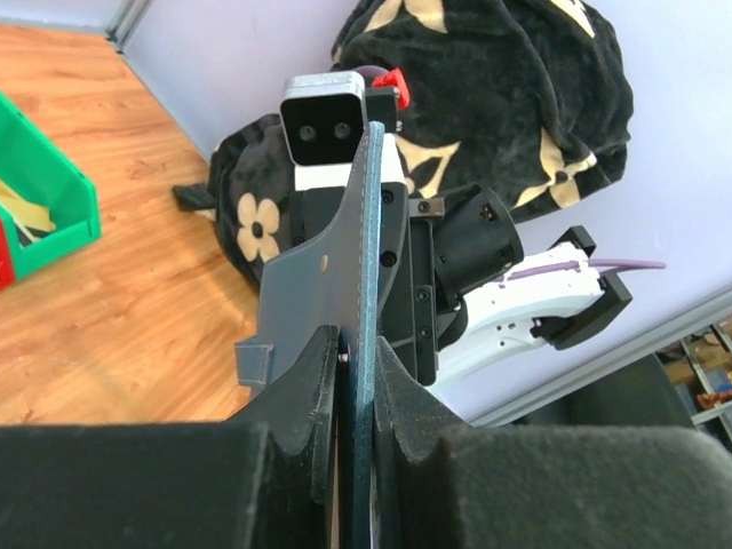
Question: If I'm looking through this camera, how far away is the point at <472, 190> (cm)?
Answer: 33.1 centimeters or so.

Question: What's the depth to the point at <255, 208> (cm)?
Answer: Close to 70.9 centimeters.

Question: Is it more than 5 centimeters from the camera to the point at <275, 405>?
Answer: yes

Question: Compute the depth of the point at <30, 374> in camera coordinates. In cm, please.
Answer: I'd estimate 46.3 centimeters.

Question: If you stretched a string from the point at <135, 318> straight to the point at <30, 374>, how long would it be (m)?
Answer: 0.137 meters

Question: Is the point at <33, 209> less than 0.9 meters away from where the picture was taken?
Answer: yes

